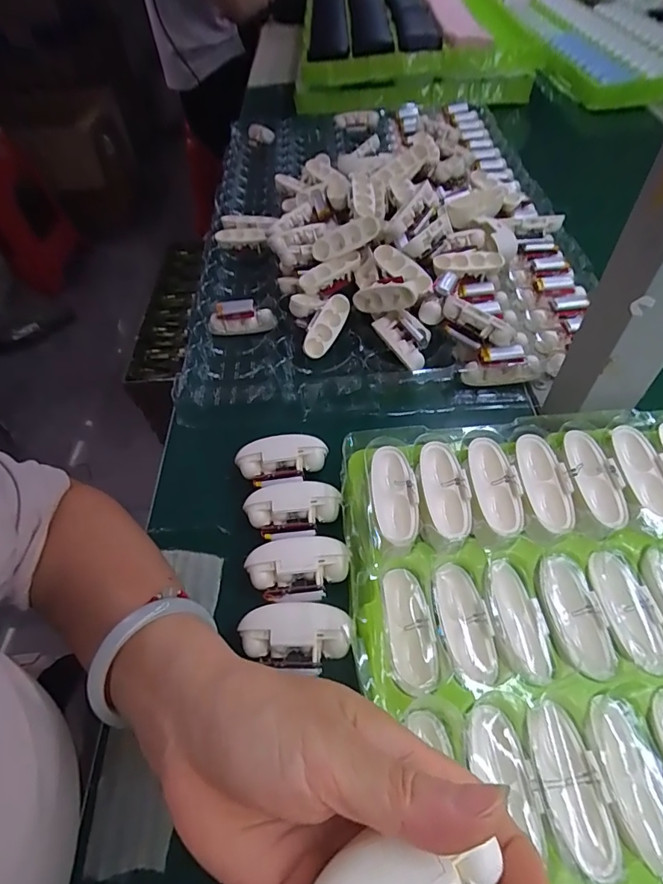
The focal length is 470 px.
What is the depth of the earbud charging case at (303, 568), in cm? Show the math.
Edge pixels: (244, 567), (349, 563)
Actual span ~ 6.5 cm
Span in pixels = sqrt((349 - 244)**2 + (567 - 563)**2) = 105 px
Depth = focal length * actual span / span in pixels = 470 * 6.5 / 105 = 29.1 cm
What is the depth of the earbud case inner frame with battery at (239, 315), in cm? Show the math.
Edge pixels: (209, 326), (276, 318)
Actual span ~ 6.5 cm
Span in pixels = sqrt((276 - 209)**2 + (326 - 318)**2) = 67 px
Depth = focal length * actual span / span in pixels = 470 * 6.5 / 67 = 45.6 cm
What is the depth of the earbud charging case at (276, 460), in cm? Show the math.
Edge pixels: (237, 467), (328, 448)
Actual span ~ 6.8 cm
Span in pixels = sqrt((328 - 237)**2 + (467 - 448)**2) = 93 px
Depth = focal length * actual span / span in pixels = 470 * 6.8 / 93 = 34.4 cm
